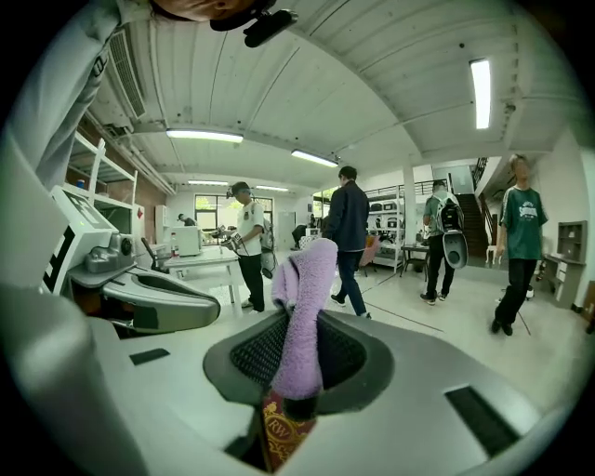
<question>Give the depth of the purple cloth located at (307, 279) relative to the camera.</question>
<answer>~10.3 cm.</answer>
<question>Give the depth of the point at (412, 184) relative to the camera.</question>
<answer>~300.0 cm.</answer>
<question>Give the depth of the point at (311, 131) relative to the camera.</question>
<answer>~254.8 cm.</answer>
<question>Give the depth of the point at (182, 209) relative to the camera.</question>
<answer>~474.1 cm.</answer>
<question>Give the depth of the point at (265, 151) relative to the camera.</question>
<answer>~305.5 cm.</answer>
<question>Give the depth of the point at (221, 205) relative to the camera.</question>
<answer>~549.8 cm.</answer>
